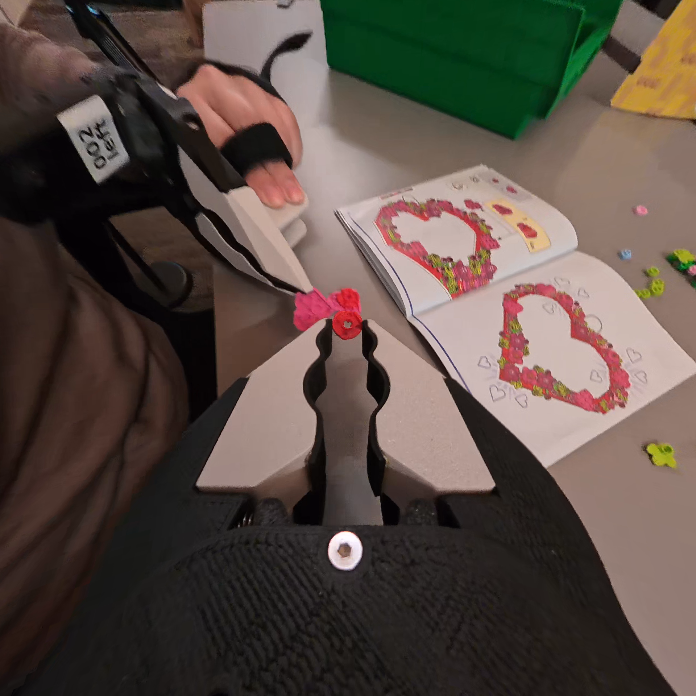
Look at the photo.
- I'm trying to tell which is farther from the camera, point (334, 100) or point (16, 608).
- Point (334, 100).
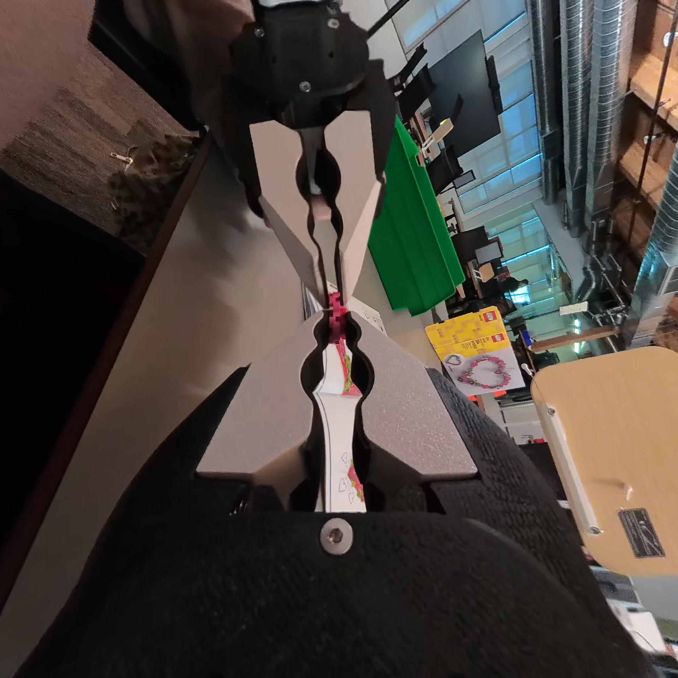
- I'm trying to tell which is farther from the camera, point (334, 16) or point (274, 357).
- Point (334, 16).
